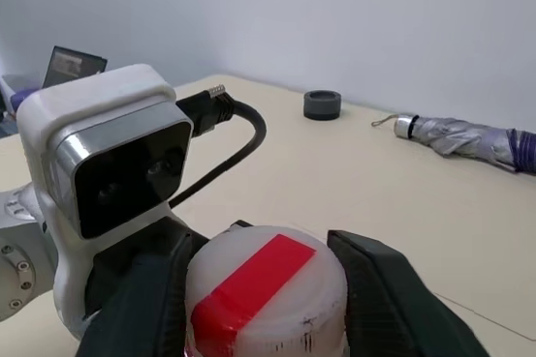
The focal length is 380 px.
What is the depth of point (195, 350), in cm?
9.0
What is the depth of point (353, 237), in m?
0.095
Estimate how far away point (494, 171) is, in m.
0.483
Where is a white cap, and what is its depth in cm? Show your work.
Position in the image: (266, 301)
Edges: (187, 312), (344, 312)
Size in the image = 344 − 187 = 157 px
True size ≈ 3.5 cm
Distance from the camera = focal length × true size ÷ size in the image = 380 × 3.5 ÷ 157 = 8.5 cm
